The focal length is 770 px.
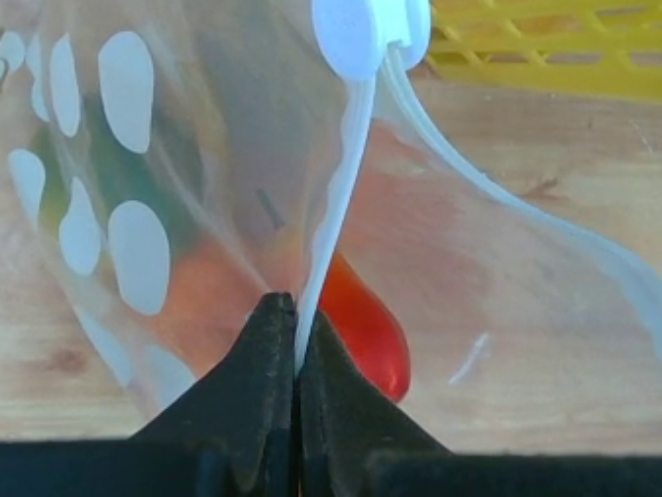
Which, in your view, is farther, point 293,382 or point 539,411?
point 539,411

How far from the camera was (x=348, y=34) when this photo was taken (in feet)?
0.353

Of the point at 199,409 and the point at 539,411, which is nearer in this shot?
the point at 199,409

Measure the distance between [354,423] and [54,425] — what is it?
0.310 m

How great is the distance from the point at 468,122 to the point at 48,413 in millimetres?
257

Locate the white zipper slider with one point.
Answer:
(366, 12)

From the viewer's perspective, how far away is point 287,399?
0.321 feet

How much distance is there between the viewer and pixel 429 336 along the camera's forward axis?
414 mm

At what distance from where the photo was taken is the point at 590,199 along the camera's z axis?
43.5 centimetres

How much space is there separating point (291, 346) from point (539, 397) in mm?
350

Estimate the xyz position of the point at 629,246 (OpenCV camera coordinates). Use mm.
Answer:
(171, -1, 446)

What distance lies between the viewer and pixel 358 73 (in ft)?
0.355

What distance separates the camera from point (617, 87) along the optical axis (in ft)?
0.828

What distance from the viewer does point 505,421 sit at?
1.424 ft

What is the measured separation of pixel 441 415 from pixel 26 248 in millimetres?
231

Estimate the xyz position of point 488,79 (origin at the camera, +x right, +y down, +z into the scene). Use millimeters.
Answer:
(71, -76, 347)

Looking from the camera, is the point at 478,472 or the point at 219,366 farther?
the point at 219,366

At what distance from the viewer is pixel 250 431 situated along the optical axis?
0.084 m
